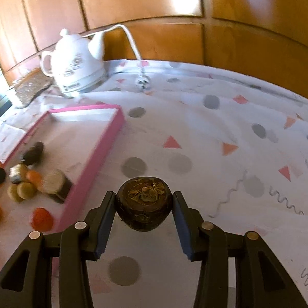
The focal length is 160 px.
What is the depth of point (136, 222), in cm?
10.3
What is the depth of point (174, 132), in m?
0.231
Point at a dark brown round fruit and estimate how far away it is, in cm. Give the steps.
Position in the image: (144, 201)
Edges: (116, 204), (172, 204)
Size in pixels = 172 − 116 = 56 px
True size ≈ 4.0 cm
Distance = focal length × true size ÷ size in pixels = 160 × 4.0 ÷ 56 = 11.4 cm
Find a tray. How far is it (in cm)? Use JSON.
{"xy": [97, 150], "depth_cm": 19.0}
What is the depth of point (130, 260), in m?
0.125
